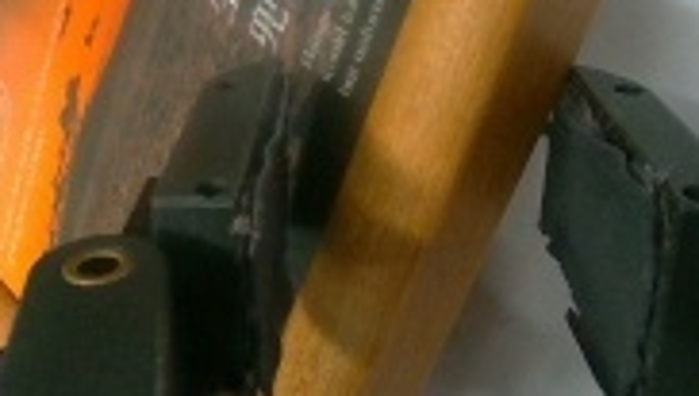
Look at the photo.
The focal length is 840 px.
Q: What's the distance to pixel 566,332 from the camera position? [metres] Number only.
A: 0.139
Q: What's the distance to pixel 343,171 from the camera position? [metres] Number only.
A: 0.094
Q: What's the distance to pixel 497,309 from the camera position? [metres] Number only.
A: 0.144
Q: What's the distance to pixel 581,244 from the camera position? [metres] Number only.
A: 0.091
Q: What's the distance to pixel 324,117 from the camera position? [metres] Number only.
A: 0.096
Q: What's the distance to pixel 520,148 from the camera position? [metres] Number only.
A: 0.093
